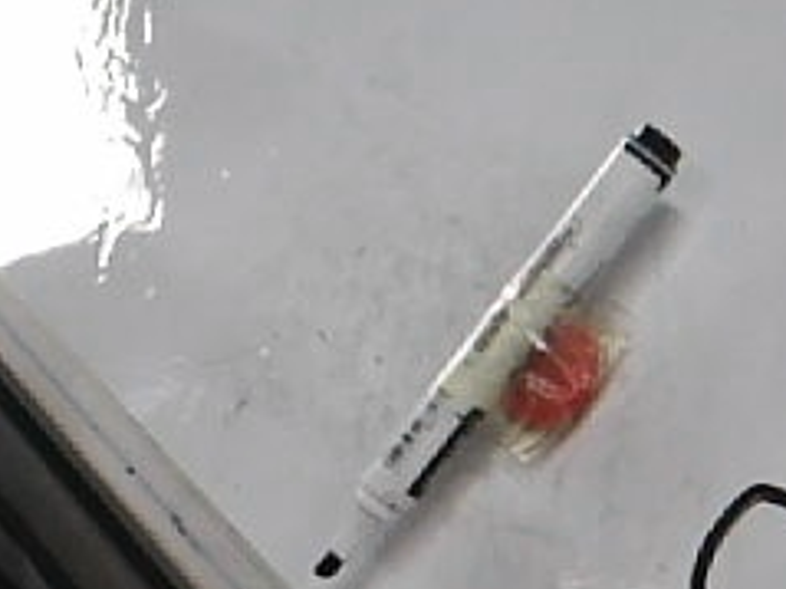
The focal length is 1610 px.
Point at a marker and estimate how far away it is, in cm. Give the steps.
Location: (639, 166)
Endpoints: (316, 574), (665, 137)
Span in the image = sqrt((665 - 316)^2 + (574 - 137)^2) = 559 px
True span ≈ 14.2 cm
Depth = focal length * true span / span in the image = 1610 * 14.2 / 559 = 40.9 cm
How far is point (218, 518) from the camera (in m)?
0.459
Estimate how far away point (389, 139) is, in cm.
48.0
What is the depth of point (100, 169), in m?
0.557
